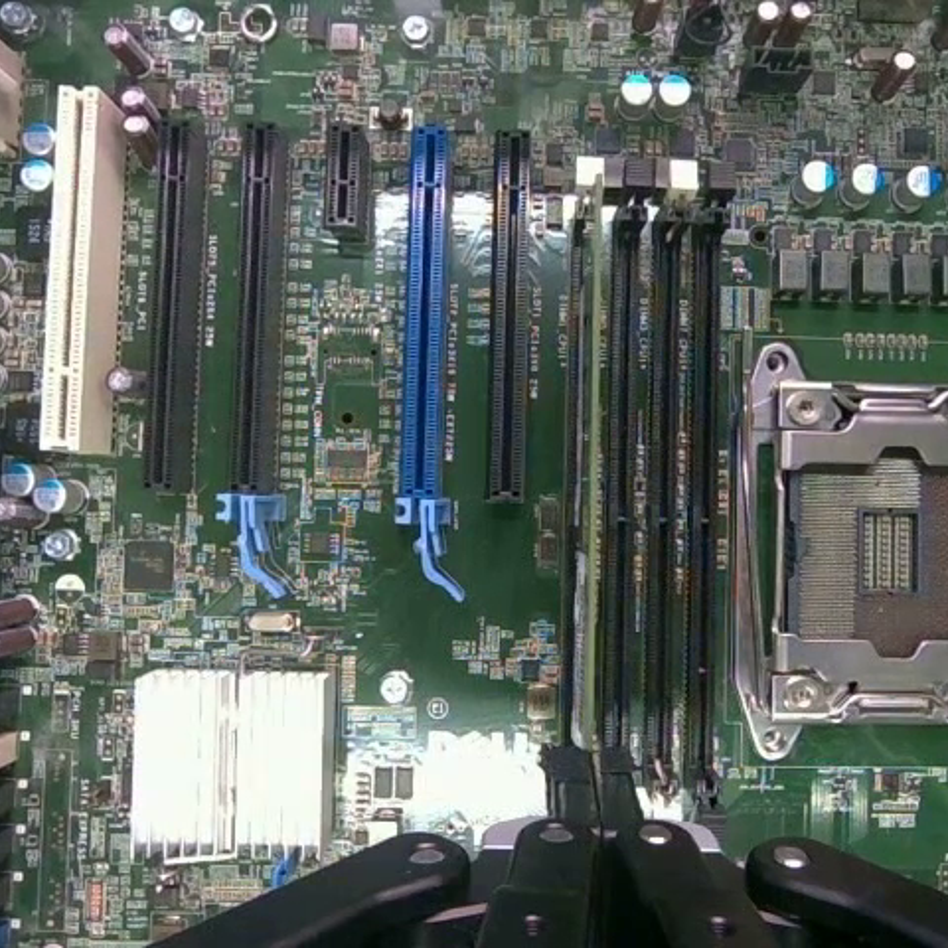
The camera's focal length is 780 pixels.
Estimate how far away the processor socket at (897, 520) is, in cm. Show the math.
Actual size ≈ 8.4 cm
Endpoints: (897, 386), (897, 721)
Apparent size = 721 − 386 = 335 px
Distance = focal length × actual size ÷ apparent size = 780 × 8.4 ÷ 335 = 19.6 cm
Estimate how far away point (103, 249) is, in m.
0.187
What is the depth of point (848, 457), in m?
0.190
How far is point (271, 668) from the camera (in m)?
0.191
